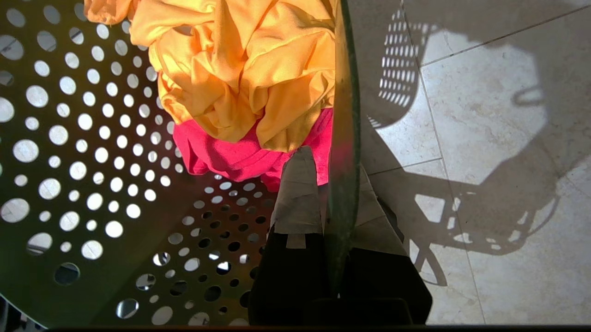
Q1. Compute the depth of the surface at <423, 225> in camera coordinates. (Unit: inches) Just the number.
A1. 28.5

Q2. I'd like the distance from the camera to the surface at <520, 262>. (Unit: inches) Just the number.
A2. 26.7

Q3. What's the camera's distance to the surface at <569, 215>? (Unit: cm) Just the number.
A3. 60.5

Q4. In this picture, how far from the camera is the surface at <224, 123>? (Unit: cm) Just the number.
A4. 27.3

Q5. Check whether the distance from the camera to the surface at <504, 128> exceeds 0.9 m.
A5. No

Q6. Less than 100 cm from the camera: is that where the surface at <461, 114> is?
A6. Yes

